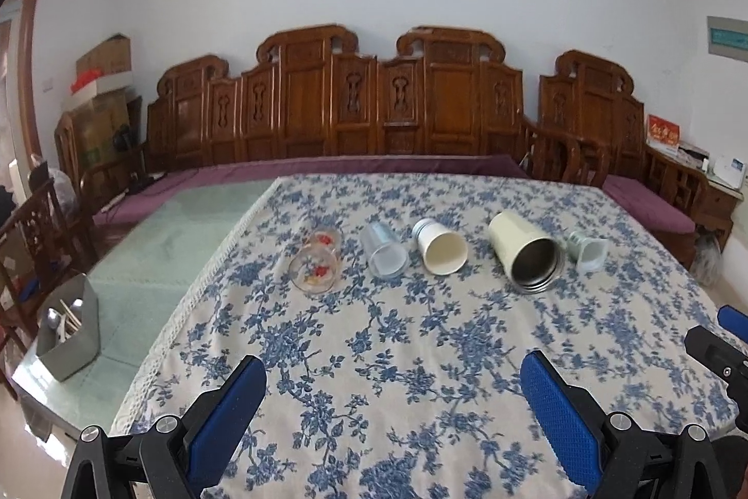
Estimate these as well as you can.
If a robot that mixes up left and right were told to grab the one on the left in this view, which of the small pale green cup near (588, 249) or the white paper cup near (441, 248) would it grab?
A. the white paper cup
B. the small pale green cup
B
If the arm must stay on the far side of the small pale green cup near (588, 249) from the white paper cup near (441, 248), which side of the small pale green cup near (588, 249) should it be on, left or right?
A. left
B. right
B
